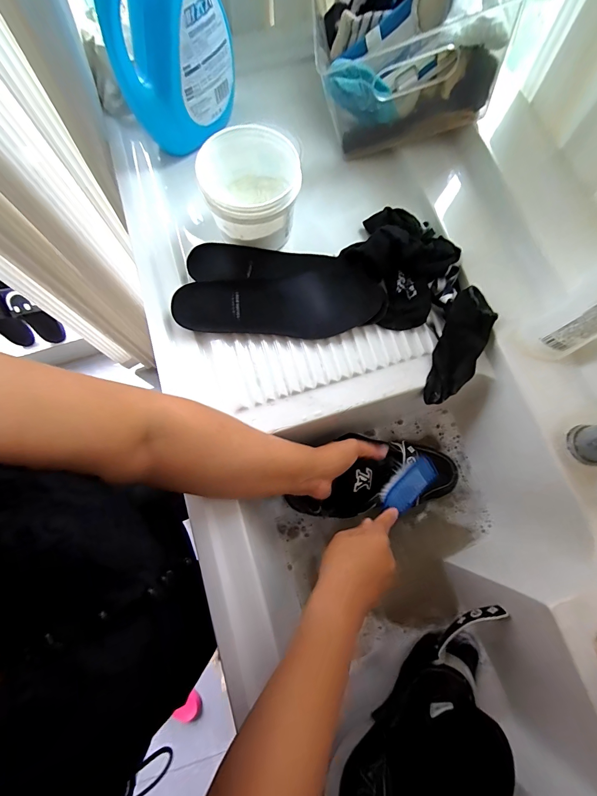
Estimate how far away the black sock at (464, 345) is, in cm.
45.5
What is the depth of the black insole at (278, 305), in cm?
45.3
